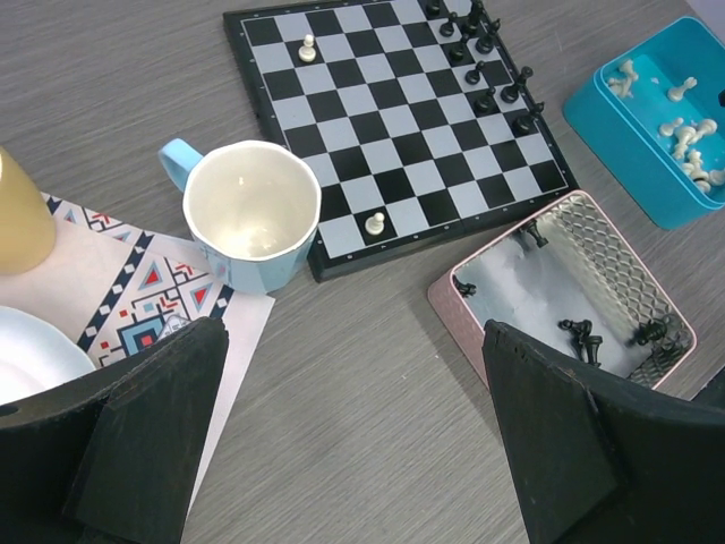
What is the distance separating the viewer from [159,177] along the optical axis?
379 millimetres

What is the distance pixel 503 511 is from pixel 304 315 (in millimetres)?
225

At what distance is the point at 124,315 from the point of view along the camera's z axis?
0.34 metres

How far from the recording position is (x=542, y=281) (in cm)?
42.1

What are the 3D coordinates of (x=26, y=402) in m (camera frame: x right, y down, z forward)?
(-0.060, 0.023, 0.078)

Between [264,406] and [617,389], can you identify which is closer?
[617,389]

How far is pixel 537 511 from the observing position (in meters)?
0.11

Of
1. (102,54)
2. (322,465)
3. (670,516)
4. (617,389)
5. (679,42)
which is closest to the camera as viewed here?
(670,516)

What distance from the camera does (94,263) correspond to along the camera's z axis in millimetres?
346

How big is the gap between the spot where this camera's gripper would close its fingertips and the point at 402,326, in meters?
0.24

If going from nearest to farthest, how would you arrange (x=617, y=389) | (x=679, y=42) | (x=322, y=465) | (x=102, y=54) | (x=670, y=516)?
(x=670, y=516) → (x=617, y=389) → (x=322, y=465) → (x=102, y=54) → (x=679, y=42)

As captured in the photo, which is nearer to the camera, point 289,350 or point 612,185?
point 289,350

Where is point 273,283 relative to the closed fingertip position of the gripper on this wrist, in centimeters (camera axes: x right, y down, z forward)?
(-6.2, -1.1, 17.2)

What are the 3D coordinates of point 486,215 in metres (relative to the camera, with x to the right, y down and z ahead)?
(0.115, -0.054, 0.415)

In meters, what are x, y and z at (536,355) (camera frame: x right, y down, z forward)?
(0.042, 0.020, 0.108)

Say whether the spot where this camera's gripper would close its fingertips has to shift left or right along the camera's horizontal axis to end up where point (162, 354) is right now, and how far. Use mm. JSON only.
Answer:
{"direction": "left", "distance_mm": 45}

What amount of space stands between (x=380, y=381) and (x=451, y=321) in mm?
78

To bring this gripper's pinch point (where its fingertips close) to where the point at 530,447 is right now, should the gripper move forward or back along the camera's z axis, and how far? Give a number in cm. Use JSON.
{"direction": "back", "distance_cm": 4.0}

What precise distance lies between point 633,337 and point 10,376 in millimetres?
512

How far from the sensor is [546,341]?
0.40 meters

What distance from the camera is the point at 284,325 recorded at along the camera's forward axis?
1.192 feet

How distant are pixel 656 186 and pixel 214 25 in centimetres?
47.3

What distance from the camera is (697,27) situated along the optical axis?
501 mm

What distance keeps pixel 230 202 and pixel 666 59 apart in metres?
0.56

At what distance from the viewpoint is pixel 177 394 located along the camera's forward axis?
0.11 meters

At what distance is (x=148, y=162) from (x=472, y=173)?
29.3 centimetres
